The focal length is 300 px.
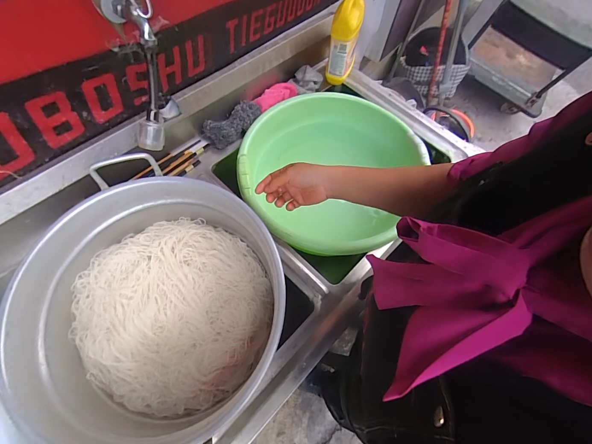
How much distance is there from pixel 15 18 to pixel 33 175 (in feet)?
0.854

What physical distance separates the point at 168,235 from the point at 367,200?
17.04 inches

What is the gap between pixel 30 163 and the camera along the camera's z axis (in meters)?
0.544

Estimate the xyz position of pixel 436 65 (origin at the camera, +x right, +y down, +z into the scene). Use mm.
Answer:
(750, -839, 1594)

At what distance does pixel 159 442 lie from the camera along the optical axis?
1.475 feet

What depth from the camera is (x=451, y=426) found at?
181 mm

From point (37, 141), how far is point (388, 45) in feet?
4.577

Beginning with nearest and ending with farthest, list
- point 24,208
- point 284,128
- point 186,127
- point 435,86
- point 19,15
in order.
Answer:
point 19,15 → point 24,208 → point 186,127 → point 284,128 → point 435,86

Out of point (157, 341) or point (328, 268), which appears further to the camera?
point (328, 268)

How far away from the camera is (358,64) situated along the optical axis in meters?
1.470

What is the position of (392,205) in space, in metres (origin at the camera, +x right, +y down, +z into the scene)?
(0.156, -0.027, 0.485)

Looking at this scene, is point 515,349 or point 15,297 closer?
point 515,349

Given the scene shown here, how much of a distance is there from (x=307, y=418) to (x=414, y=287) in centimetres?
121.4

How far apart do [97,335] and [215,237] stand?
11.50 inches

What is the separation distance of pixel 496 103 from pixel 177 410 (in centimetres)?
256.5

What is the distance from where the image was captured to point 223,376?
1.948 ft

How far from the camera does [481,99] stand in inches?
83.77

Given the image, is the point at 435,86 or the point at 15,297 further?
the point at 435,86

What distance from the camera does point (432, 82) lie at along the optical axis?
170.9 centimetres

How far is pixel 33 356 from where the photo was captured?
0.492 metres

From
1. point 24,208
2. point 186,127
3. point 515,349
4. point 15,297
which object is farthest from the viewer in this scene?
point 186,127

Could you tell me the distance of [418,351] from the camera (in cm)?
20.3

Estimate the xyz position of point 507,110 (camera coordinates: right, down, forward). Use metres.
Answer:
(1.500, -0.792, 2.116)
